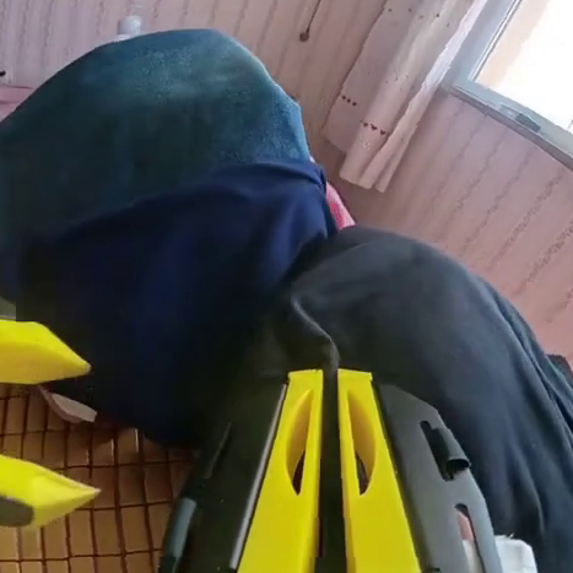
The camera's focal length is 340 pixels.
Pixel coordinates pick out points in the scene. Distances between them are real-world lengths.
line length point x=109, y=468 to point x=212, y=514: 26.8 cm
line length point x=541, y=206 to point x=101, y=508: 116.8 cm
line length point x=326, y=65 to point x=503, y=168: 99.5 cm
